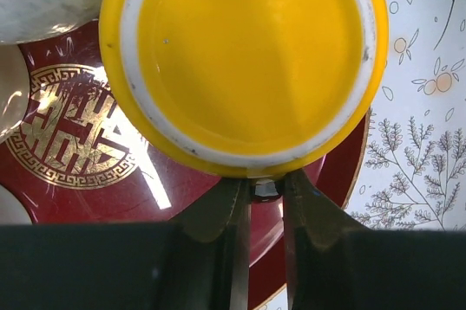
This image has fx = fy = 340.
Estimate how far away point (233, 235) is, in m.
0.070
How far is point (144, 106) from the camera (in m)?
0.097
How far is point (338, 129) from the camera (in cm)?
10.4
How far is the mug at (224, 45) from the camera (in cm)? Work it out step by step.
True size: about 8.2 cm
Edges: (101, 45), (386, 45)
Size in pixels = 386 - 101 = 285 px
Distance = focal length * true size / size in pixels = 340 * 8.2 / 285 = 9.8 cm
